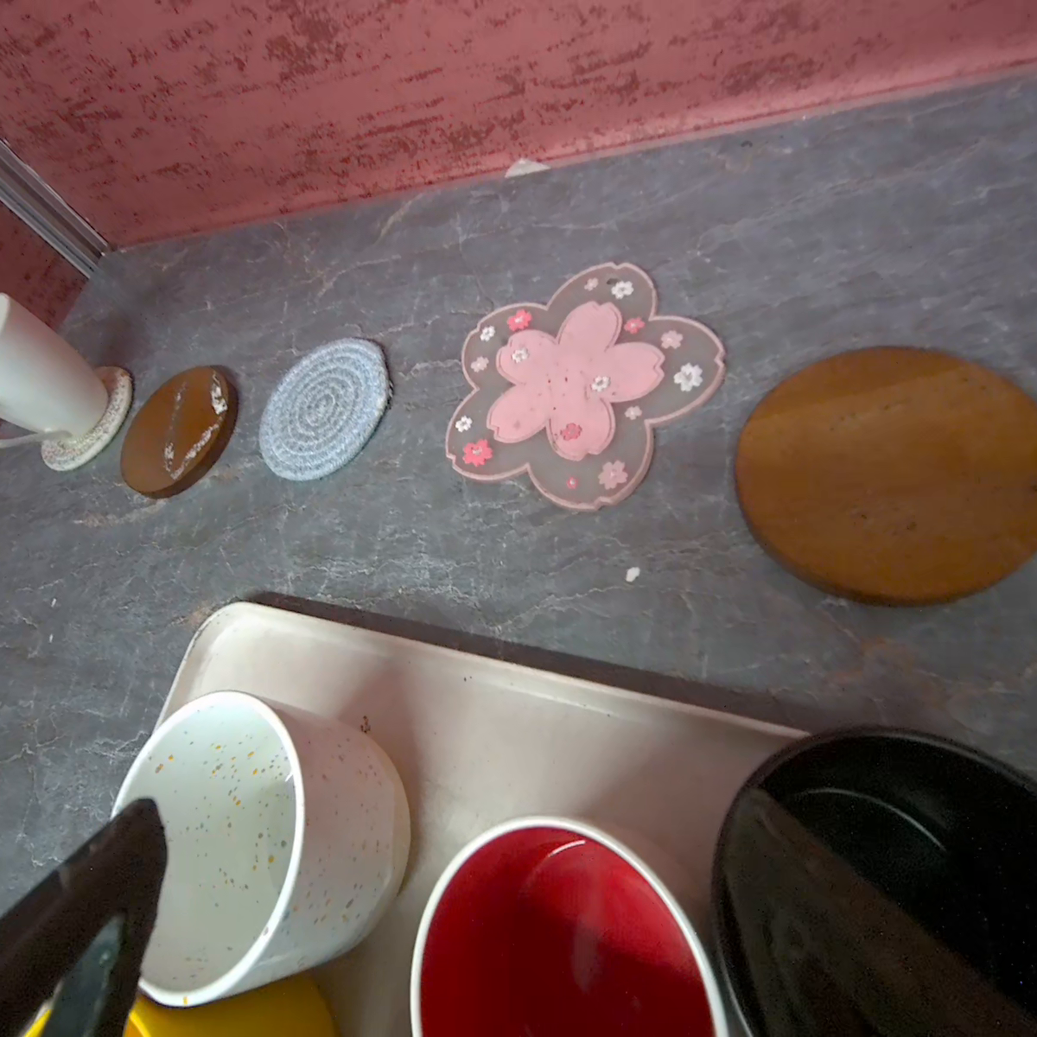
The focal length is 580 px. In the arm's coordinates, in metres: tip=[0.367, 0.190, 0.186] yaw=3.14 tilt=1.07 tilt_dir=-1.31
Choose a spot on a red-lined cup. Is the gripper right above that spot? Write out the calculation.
Red-lined cup: at (555, 944)
Going straight down, the gripper lands at: (617, 868)
Gap right in the image ≈ -0.027 m
Gap up in the image ≈ -0.023 m
Image right, in the arm's axes = (cos(yaw), sin(yaw)) = (cos(3.14), sin(3.14)) = (-1.000, 0.002)
Image up, in the arm's axes = (-sin(yaw), cos(yaw)) = (-0.002, -1.000)
Move = gap right · image right + gap up · image up = -0.027 · (-1.000, 0.002) + (-0.023) · (-0.002, -1.000) = (0.027, 0.023) m
Goal = tip + move = (0.367, 0.190) + (0.027, 0.023) = (0.394, 0.213) m
Length of the move = √(0.027² + 0.023²) = 0.035 m
Lined up (within 0.02 m)? 0.035 ≥ 0.02, so no
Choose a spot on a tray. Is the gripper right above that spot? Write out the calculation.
Tray: at (509, 740)
Going straight down, the gripper lands at: (617, 868)
Gap right in the image ≈ -0.043 m
Gap up in the image ≈ 0.047 m
Image right, in the arm's axes = (cos(yaw), sin(yaw)) = (cos(3.14), sin(3.14)) = (-1.000, 0.002)
Image up, in the arm's axes = (-sin(yaw), cos(yaw)) = (-0.002, -1.000)
Move = gap right · image right + gap up · image up = -0.043 · (-1.000, 0.002) + 0.047 · (-0.002, -1.000) = (0.043, -0.047) m
Goal = tip + move = (0.367, 0.190) + (0.043, -0.047) = (0.410, 0.143) m
Length of the move = √(0.043² + (-0.047)²) = 0.064 m
Lined up (within 0.02 m)? 0.064 ≥ 0.02, so no
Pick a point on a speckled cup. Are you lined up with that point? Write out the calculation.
Speckled cup: at (272, 786)
Going straight down, the gripper lands at: (617, 868)
Gap right in the image ≈ -0.163 m
Gap up in the image ≈ 0.033 m
Image right, in the arm's axes = (cos(yaw), sin(yaw)) = (cos(3.14), sin(3.14)) = (-1.000, 0.002)
Image up, in the arm's axes = (-sin(yaw), cos(yaw)) = (-0.002, -1.000)
Move = gap right · image right + gap up · image up = -0.163 · (-1.000, 0.002) + 0.033 · (-0.002, -1.000) = (0.163, -0.033) m
Goal = tip + move = (0.367, 0.190) + (0.163, -0.033) = (0.530, 0.157) m
Length of the move = √(0.163² + (-0.033)²) = 0.166 m
Lined up (within 0.02 m)? 0.166 ≥ 0.02, so no
